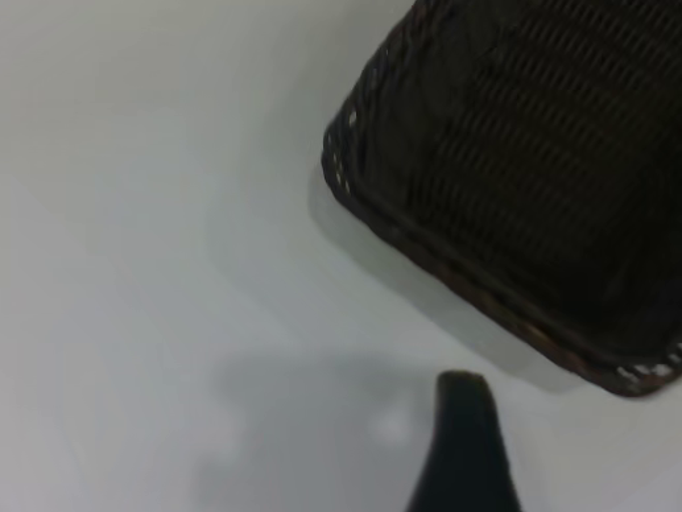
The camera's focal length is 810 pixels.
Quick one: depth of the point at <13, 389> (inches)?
It's roughly 18.6 in from the lens.

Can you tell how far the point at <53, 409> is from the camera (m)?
Roughly 0.469 m from the viewpoint.

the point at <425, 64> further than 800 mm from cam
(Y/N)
N

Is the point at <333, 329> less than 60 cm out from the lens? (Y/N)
Y

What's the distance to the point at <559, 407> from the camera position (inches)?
Looks like 18.0 in.

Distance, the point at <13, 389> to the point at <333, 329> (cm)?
18.6 cm

